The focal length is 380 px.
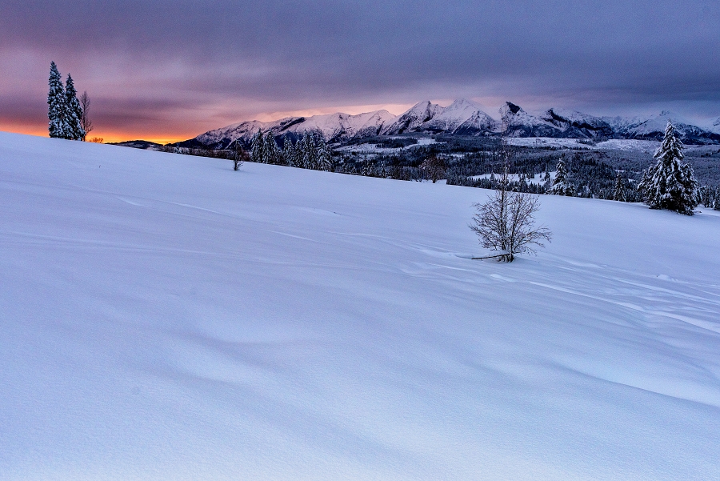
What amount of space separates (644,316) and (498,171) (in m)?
5.32

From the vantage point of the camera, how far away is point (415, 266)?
7.01 meters

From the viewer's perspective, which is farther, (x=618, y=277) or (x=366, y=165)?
(x=366, y=165)

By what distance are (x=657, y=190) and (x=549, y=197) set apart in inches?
342

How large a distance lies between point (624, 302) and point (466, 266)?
279 cm

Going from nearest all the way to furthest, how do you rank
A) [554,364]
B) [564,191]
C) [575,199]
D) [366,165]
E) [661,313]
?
1. [554,364]
2. [661,313]
3. [575,199]
4. [564,191]
5. [366,165]

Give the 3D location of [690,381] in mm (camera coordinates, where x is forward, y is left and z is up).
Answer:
(3156, -2719, -1157)

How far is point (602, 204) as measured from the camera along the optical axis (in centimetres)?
3259

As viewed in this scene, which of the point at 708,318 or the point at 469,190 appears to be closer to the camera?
the point at 708,318

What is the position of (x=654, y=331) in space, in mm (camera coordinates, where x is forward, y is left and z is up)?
(4852, -3724, -1152)

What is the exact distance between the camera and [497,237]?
10414 millimetres

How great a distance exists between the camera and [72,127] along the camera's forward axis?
1866 inches

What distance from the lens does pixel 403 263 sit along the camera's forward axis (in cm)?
711

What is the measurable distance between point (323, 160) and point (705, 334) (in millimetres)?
60862

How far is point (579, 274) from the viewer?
30.4 ft

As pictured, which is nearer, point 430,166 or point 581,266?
point 581,266

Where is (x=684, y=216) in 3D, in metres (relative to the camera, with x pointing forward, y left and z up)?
(30.66, -25.90, 1.92)

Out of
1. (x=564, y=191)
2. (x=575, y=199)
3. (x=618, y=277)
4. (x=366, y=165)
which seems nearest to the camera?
(x=618, y=277)

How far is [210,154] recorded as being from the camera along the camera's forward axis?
5706 centimetres

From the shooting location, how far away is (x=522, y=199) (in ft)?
34.0

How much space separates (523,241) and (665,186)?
32.1 metres

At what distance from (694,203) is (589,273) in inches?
1269

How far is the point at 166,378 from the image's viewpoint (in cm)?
214
